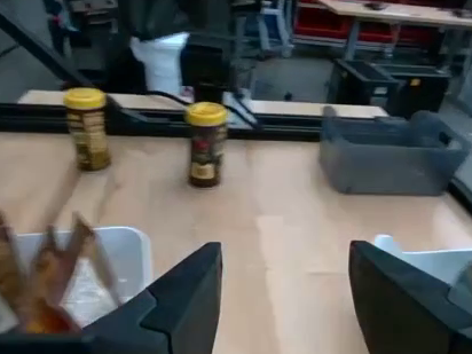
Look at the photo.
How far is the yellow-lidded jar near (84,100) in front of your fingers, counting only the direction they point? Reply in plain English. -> The remaining forward travel before the fingers are even with the yellow-lidded jar near (84,100) is 378 mm.
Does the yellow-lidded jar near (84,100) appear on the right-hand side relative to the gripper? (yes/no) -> No
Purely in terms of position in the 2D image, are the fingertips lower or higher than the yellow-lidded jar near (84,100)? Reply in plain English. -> The fingertips are lower in the 2D image.
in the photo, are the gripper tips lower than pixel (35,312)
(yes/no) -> No.
